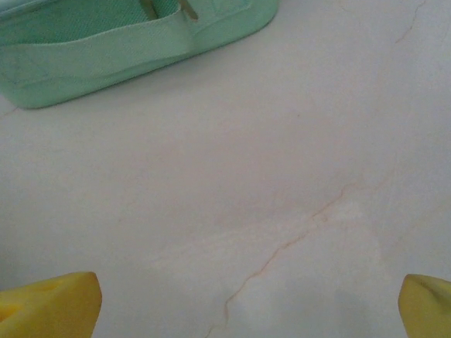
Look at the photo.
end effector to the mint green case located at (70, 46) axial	0.14 meters
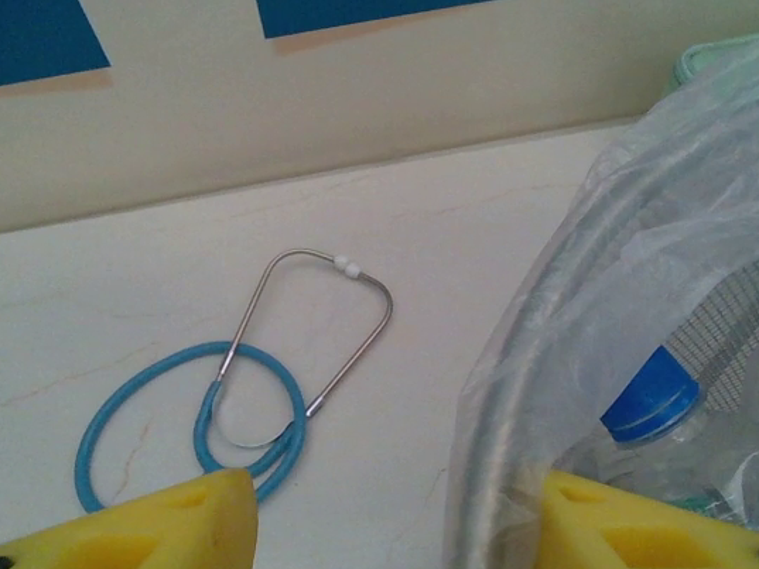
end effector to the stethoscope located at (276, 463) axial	0.22 meters
